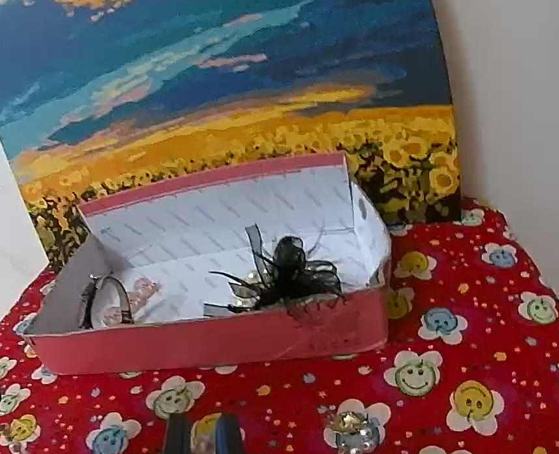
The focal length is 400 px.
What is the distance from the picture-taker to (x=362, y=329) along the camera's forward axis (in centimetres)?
24.8

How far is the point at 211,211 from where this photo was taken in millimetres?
392

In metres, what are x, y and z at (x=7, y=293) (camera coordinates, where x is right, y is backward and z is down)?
(-0.462, -0.567, 0.095)

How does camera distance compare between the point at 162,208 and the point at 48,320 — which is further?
the point at 162,208

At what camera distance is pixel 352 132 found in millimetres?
376

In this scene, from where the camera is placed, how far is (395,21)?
33.1cm

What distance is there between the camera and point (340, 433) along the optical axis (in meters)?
0.204

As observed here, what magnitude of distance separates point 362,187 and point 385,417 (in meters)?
0.237

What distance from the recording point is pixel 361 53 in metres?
0.347

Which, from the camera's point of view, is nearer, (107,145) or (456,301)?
(456,301)

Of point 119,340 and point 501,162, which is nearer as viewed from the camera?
point 119,340

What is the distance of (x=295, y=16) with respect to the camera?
33.9cm

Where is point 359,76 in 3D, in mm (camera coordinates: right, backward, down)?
(79, -355, -143)

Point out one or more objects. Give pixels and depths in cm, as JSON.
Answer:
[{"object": "sparkly brooch", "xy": [355, 433], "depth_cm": 20.2}, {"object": "black feather clip", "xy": [284, 270], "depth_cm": 24.3}]

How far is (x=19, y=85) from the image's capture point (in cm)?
37.2

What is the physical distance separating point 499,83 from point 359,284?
11.18 inches

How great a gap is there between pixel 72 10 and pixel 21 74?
97mm

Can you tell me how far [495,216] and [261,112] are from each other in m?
0.261
